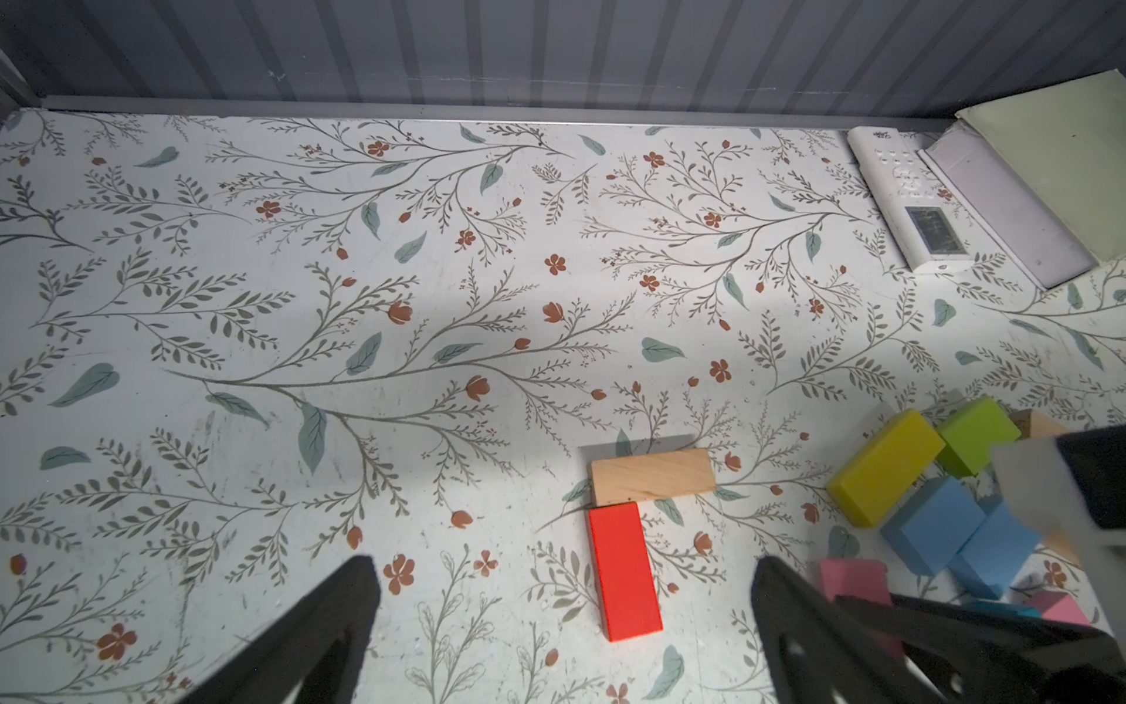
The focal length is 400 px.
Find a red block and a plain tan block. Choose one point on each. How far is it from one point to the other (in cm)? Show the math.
Red block: at (631, 612), depth ≈ 20.5 cm
Plain tan block: at (666, 475), depth ≈ 23.6 cm
Gap across the image ≈ 6.3 cm
Depth gap = 23.6 - 20.5 = 3.1 cm
Straight-line distance = √(gap across the image² + depth gap²) = √(6.3² + 3.1²) = 7.0 cm
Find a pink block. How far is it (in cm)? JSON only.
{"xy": [850, 578], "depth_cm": 21.4}
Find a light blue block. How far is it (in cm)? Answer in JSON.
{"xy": [940, 517], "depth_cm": 25.0}
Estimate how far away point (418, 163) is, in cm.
32.4
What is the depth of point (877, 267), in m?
0.344
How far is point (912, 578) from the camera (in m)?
0.247
